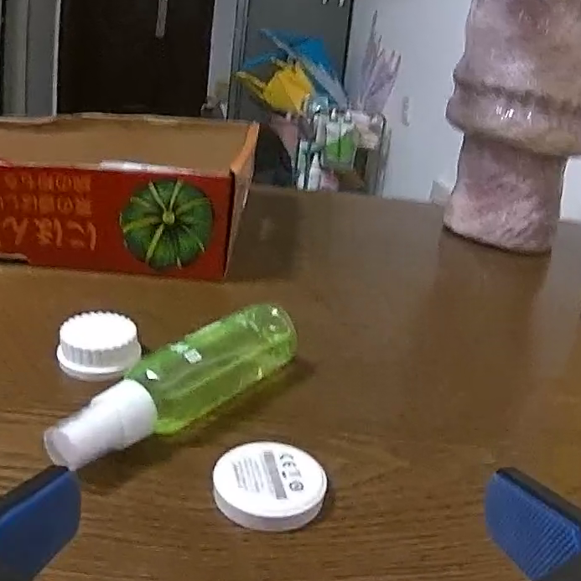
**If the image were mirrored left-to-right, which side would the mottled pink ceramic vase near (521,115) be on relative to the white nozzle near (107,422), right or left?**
Left.

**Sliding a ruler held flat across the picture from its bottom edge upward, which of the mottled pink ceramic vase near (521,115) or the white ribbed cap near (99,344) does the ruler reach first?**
The white ribbed cap.

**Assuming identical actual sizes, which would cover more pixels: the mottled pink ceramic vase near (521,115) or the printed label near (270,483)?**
The printed label.

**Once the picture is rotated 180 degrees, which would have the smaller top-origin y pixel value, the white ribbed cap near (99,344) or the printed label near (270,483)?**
The printed label.

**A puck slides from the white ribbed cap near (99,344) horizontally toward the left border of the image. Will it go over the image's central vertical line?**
No.

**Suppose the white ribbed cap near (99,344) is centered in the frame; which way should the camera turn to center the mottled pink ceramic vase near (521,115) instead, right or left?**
Right.

